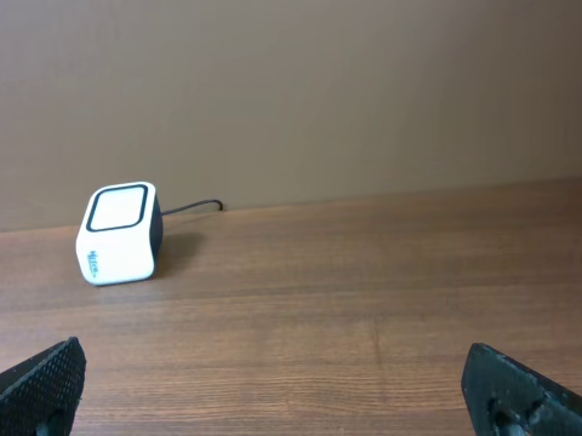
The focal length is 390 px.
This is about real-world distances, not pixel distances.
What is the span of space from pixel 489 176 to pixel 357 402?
1.550 ft

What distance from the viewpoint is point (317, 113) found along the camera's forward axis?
1.908 feet

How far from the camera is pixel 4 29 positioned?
0.52 meters

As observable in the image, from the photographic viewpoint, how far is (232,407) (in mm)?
304

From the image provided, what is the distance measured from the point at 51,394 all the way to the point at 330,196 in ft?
1.90

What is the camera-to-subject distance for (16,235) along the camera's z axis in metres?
0.64

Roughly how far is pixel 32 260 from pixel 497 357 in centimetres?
63.3

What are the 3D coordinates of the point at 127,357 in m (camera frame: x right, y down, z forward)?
(-0.153, 0.131, 0.361)

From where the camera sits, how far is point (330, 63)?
55.0 cm

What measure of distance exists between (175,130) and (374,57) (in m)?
0.31

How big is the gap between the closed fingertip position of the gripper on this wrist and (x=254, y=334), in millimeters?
294

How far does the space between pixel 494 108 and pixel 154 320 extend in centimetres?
54.5

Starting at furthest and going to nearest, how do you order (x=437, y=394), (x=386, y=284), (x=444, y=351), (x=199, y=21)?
(x=199, y=21)
(x=386, y=284)
(x=444, y=351)
(x=437, y=394)

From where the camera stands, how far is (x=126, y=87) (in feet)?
1.83

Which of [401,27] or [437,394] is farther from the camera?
[401,27]

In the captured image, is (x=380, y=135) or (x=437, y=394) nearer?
(x=437, y=394)

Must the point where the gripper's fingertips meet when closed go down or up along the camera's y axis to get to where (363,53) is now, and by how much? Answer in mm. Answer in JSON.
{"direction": "up", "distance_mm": 262}

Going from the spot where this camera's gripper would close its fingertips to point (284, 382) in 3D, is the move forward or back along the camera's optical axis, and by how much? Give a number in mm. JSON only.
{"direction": "forward", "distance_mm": 228}

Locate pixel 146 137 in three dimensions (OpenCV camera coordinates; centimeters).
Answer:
(-22.2, -12.4, 59.2)

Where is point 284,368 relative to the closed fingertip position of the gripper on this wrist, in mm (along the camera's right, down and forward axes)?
(-2, 94, 241)

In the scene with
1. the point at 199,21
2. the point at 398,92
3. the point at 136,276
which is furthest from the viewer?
the point at 398,92

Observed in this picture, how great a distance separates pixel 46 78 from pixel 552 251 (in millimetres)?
702

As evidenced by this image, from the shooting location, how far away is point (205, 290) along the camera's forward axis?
450 mm

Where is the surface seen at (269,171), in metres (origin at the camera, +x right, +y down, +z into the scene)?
(-0.034, -0.074, 0.621)

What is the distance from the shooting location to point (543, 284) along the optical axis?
410 mm

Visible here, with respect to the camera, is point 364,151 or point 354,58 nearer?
point 354,58

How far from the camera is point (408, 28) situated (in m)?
0.53
